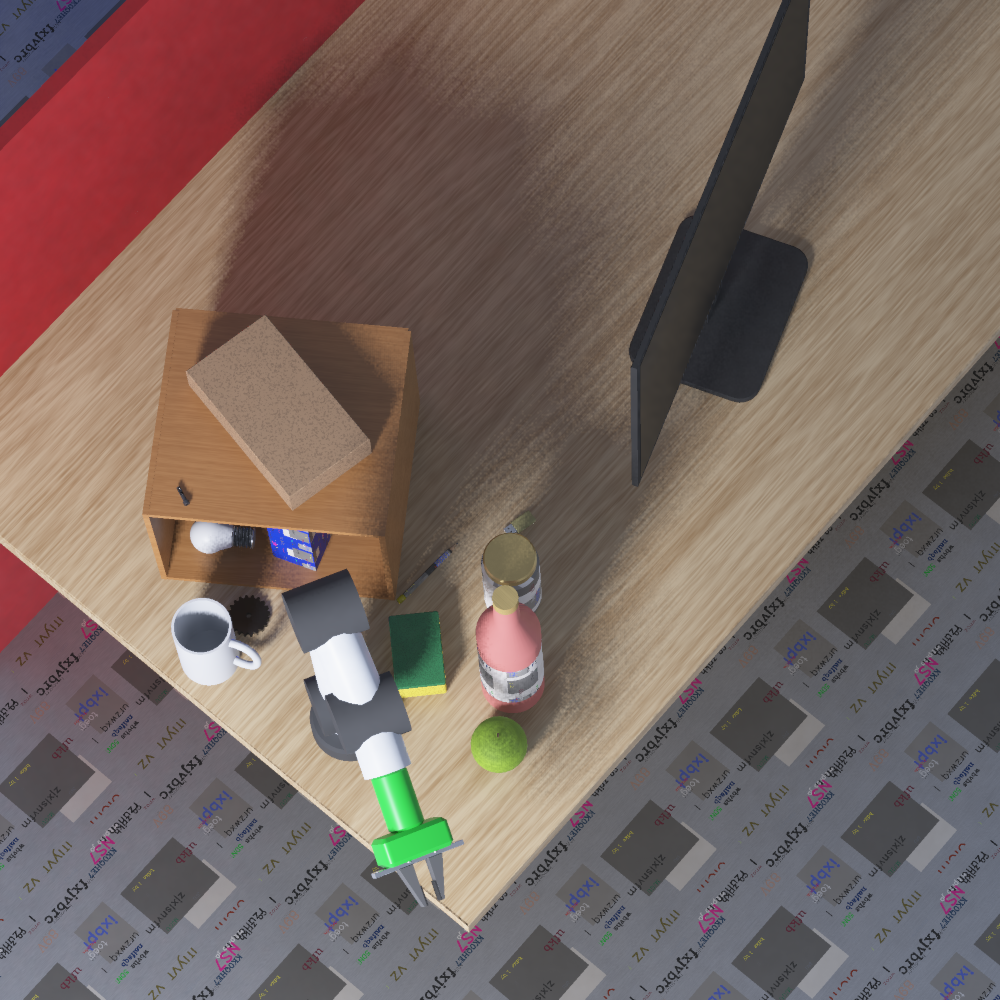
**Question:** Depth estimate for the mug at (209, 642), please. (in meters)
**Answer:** Approximately 5.30 meters.

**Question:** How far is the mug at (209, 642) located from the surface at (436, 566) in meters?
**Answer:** Approximately 0.29 meters.

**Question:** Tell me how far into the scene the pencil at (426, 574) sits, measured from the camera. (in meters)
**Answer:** Approximately 5.32 meters.

